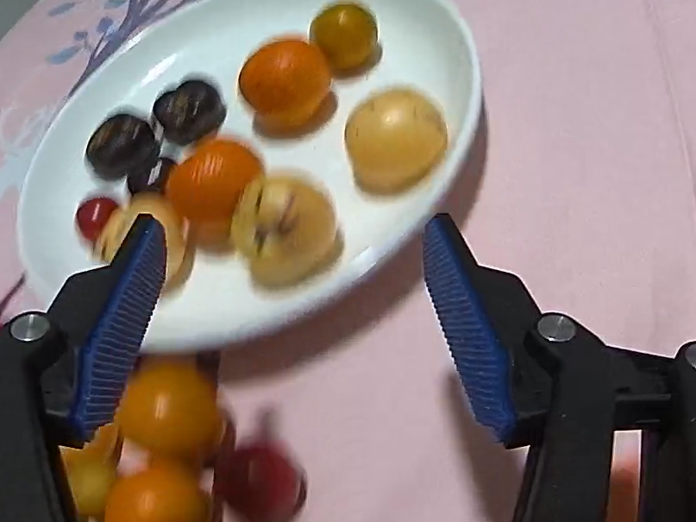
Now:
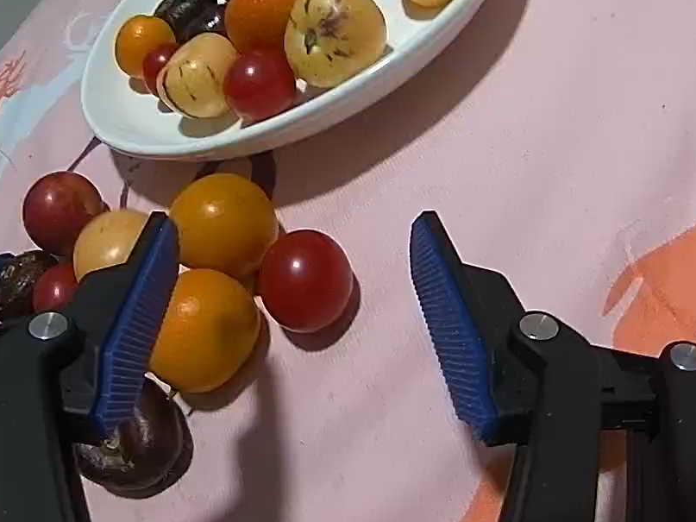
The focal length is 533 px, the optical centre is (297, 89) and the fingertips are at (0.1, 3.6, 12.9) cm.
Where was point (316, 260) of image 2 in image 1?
[262, 473]
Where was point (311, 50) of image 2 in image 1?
[261, 249]
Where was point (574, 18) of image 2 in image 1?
[529, 205]
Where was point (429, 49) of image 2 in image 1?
[381, 256]
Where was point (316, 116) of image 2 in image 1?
[265, 326]
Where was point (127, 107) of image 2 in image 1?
[63, 257]
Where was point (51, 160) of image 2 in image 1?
out of view
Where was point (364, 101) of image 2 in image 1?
[315, 307]
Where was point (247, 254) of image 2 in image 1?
[198, 447]
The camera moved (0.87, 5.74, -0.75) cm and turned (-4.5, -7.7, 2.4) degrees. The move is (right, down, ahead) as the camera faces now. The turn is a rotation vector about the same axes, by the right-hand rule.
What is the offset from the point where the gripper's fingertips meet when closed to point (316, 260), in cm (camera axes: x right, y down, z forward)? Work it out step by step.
Match in image 1: (262, 473)
Lens distortion: too large to triangulate
Estimated depth ≈ 14.7 cm
Right of the camera ≈ 0.5 cm
Down from the camera ≈ 4.9 cm
From the fingertips = (right, down, depth) - fingertips = (0.5, 4.9, 14.7) - (0.1, 3.6, 12.9) = (0.4, 1.3, 1.8) cm
Between the fingers? maybe
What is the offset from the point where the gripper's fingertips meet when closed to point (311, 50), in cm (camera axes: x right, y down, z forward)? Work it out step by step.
Match in image 1: (261, 249)
Lens distortion: small
With the camera's turn undone = (261, 249) rotated by (4.5, 7.7, -2.4) degrees = (338, 204)
Parallax in y = 204 - 50 = 154 px
Pixels from centre = 204 - 89 = 115 px
Depth = (focal length * move down - pixels from centre * move ahead) / parallax = (533 * 5.74 - 115 * (-0.75)) / 154 = (3059.42 - (-86.25)) / 154 = 3145.67 / 154 = 20.4 cm
Right of the camera = (x - centre x) * depth / focal length = (311 - 297) * 20.4 / 533 = 0.5 cm
Down from the camera = (y - centre y) * depth / focal length = (50 - 89) * 20.4 / 533 = -1.5 cm
From the fingertips = (right, down, depth) - fingertips = (0.5, -1.5, 20.4) - (0.1, 3.6, 12.9) = (0.4, -5.1, 7.5) cm
Between the fingers? no
